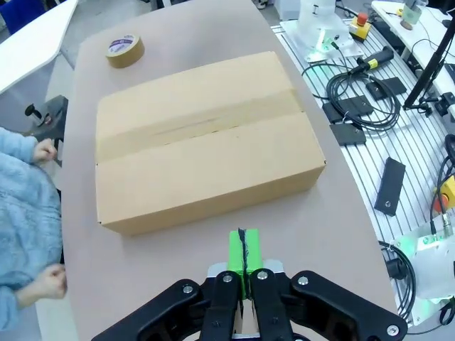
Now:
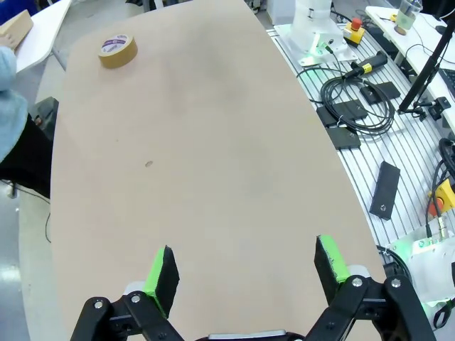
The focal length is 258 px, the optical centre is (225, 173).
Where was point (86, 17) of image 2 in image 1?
[94, 15]
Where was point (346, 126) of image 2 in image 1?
[352, 122]
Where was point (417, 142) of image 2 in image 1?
[423, 138]
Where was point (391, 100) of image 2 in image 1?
[397, 96]
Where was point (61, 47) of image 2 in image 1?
[69, 47]
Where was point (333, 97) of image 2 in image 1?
[339, 93]
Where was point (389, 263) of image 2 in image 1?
[393, 260]
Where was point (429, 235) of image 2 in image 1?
[433, 232]
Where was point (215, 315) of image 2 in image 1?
hidden
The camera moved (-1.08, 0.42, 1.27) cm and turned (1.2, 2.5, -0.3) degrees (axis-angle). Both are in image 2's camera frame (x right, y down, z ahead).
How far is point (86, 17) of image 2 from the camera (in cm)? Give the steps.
Same point in image 1: (94, 15)
Lens distortion: too large to triangulate
Depth by eye ≈ 245.8 cm
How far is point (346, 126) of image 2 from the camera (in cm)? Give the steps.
Same point in image 1: (352, 122)
Lens distortion: too large to triangulate
Depth by eye ≈ 64.9 cm
